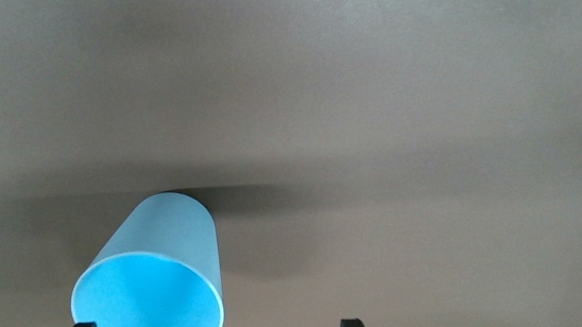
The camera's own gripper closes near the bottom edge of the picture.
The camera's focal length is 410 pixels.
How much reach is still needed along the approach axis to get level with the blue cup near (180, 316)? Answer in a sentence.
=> The approach-axis offset between the TCP and the blue cup near (180, 316) is 83 mm.
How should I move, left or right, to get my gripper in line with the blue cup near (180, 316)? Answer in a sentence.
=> Horizontally, the blue cup near (180, 316) is offset from the gripper to the left.
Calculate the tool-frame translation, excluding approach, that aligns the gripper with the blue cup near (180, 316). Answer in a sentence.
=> To line the gripper up with the blue cup near (180, 316) in its own frame, it should move 30 mm left and 36 mm down.
